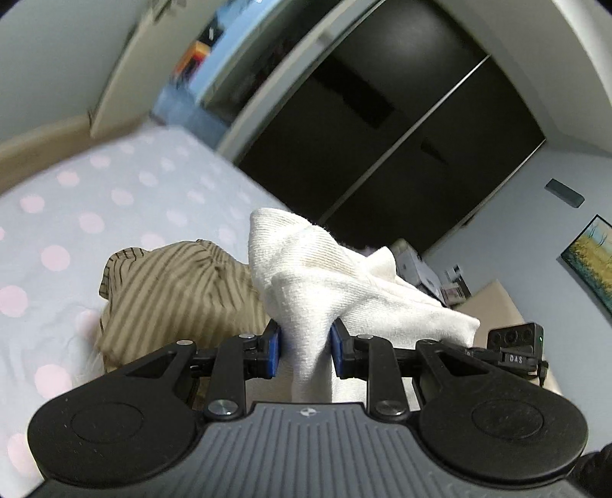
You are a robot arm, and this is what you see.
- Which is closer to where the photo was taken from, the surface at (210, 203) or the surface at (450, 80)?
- Of the surface at (210, 203) and the surface at (450, 80), the shallower in depth is the surface at (210, 203).
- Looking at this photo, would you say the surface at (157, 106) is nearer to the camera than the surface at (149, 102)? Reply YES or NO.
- NO
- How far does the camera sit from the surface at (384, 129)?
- The photo places the surface at (384, 129) at a depth of 179cm.
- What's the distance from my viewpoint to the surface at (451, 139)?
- The surface at (451, 139) has a depth from the camera of 177cm.
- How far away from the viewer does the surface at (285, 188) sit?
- In camera coordinates, the surface at (285, 188) has a depth of 206cm.
